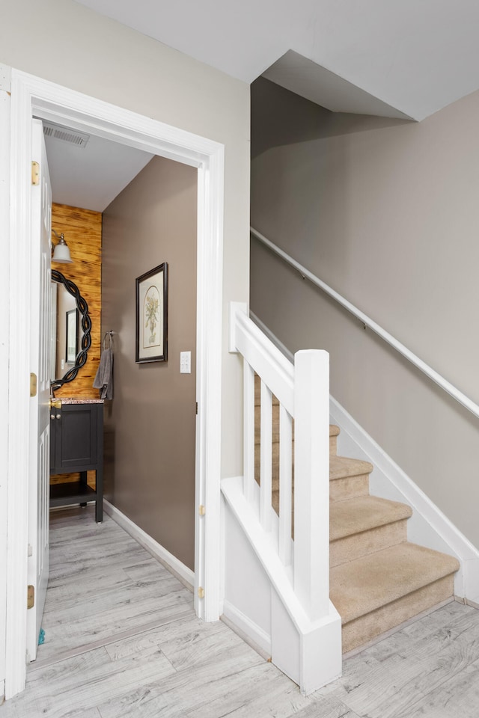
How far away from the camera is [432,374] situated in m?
2.33

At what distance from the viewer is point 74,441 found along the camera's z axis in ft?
11.2

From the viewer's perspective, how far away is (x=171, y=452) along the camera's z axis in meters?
2.71

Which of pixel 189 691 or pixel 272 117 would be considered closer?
pixel 189 691

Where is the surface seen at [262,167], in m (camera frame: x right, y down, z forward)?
(0.18, -1.55, 3.79)

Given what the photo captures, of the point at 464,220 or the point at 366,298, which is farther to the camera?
the point at 366,298

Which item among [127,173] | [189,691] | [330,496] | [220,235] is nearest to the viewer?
[189,691]

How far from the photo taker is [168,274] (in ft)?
9.05

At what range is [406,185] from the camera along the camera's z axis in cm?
258

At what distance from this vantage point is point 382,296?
106 inches

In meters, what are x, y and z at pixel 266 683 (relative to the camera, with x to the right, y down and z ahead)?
(0.10, 1.14, 1.65)

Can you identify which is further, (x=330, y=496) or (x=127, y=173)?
(x=127, y=173)

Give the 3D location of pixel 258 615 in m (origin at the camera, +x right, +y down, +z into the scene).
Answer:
(0.08, 1.02, 1.86)

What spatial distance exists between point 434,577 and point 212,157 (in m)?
2.13

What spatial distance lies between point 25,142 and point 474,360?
6.92 ft

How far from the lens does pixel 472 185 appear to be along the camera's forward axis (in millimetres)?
2270

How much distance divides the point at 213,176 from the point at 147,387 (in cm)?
148

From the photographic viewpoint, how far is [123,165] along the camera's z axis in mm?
3129

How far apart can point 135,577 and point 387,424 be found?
1.62 meters

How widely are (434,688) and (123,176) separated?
331 centimetres

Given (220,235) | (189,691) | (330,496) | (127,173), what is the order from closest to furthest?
1. (189,691)
2. (220,235)
3. (330,496)
4. (127,173)

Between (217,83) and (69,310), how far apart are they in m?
2.42

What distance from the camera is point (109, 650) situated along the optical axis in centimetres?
186
